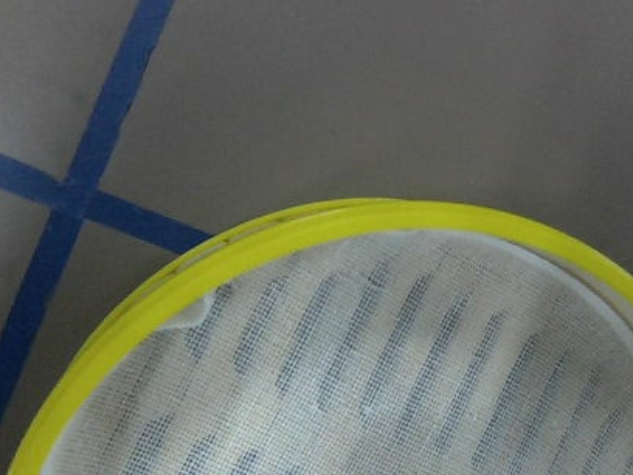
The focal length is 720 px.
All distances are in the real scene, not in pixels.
If I drew a straight line from the spot at (407,283) to the spot at (39,191), how long would it be? Use a full sentence.
Answer:
The spot at (407,283) and the spot at (39,191) are 11.9 cm apart.
Is the spot at (571,93) less than 64 cm away from where the picture was taken?
Answer:
yes
What's the distance to the spot at (407,283) from the camera position? Use a full sentence.
Answer:
The camera's distance to the spot at (407,283) comes out to 22.5 cm.
